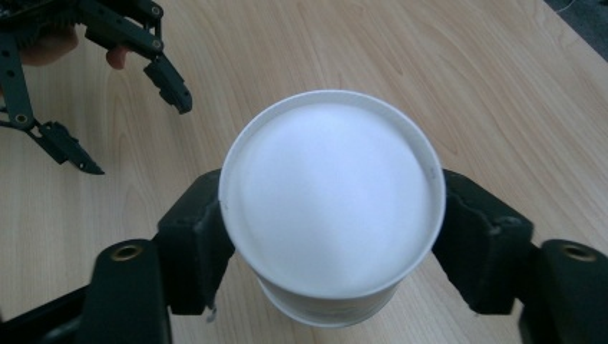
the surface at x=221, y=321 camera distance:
23.4 centimeters
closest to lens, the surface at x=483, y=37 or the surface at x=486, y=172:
the surface at x=486, y=172
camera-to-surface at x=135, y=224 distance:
26.9 centimeters
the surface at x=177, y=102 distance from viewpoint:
22.3 centimeters
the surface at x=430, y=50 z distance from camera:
32.2 centimeters
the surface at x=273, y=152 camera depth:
8.5 centimeters
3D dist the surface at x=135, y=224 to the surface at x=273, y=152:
23.5 centimeters
